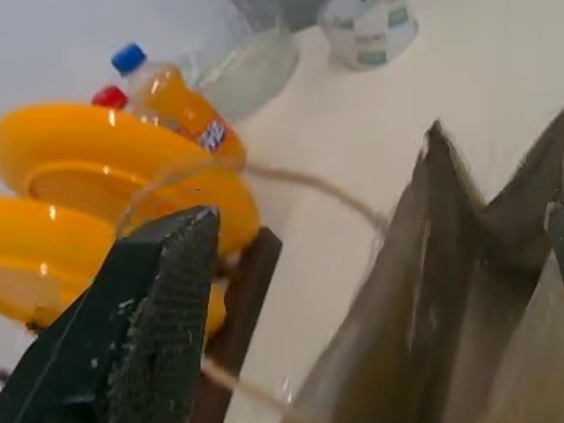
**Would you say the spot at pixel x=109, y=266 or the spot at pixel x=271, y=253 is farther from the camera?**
spot at pixel x=271, y=253

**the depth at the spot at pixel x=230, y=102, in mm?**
645

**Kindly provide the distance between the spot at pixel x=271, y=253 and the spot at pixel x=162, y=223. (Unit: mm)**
370

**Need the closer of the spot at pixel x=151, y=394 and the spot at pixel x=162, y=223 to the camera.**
spot at pixel x=151, y=394

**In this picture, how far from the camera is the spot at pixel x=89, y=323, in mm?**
70

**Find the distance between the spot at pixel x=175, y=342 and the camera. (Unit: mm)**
82

